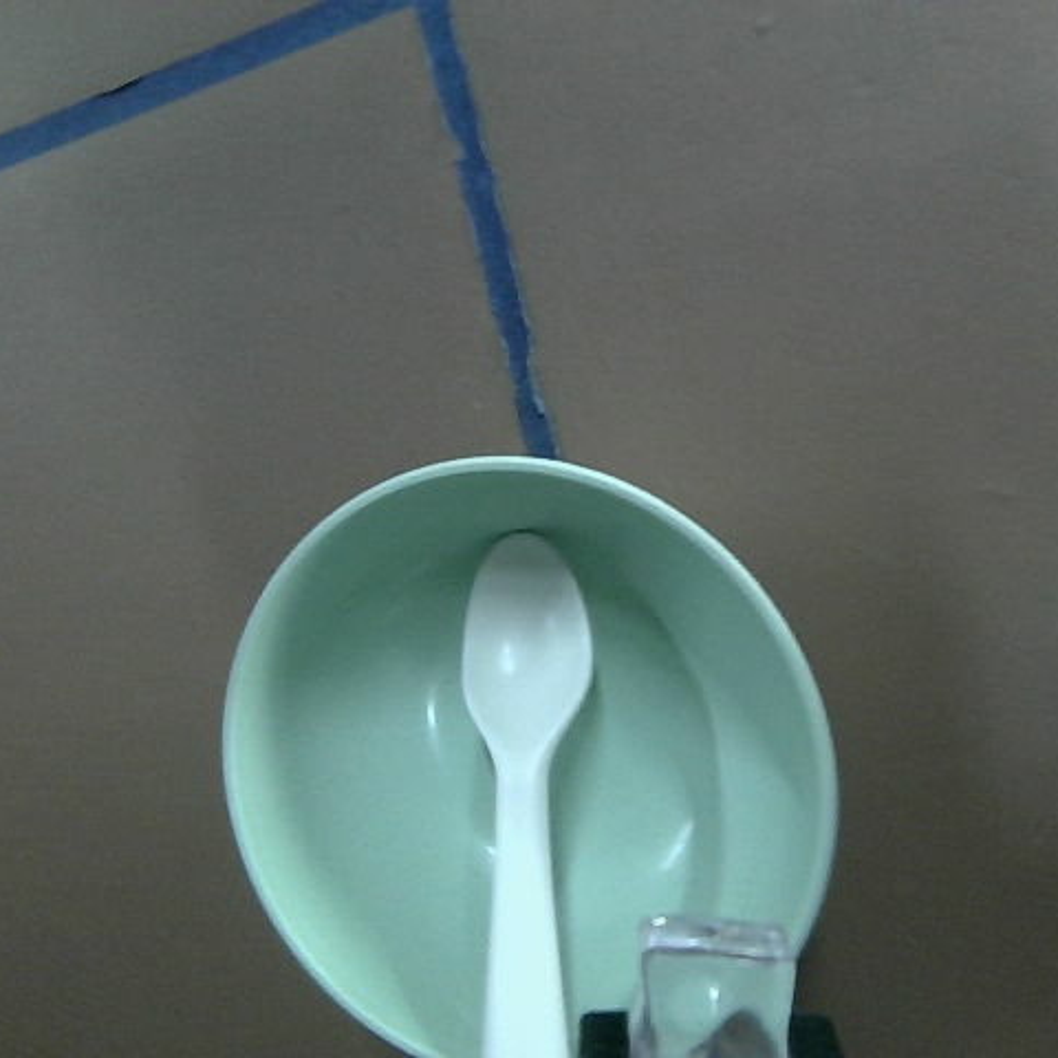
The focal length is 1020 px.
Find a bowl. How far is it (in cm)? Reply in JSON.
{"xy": [349, 728], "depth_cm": 25.7}
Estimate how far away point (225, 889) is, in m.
0.302
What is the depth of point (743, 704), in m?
0.241
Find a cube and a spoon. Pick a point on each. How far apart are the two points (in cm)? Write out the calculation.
Cube: at (717, 970), depth ≈ 14.8 cm
Spoon: at (525, 664), depth ≈ 25.0 cm
Gap across the image ≈ 4.8 cm
Depth gap = 25.0 − 14.8 = 10.2 cm
Straight-line distance = √(gap across the image² + depth gap²) = √(4.8² + 10.2²) = 11.3 cm
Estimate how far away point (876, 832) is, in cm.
25.5
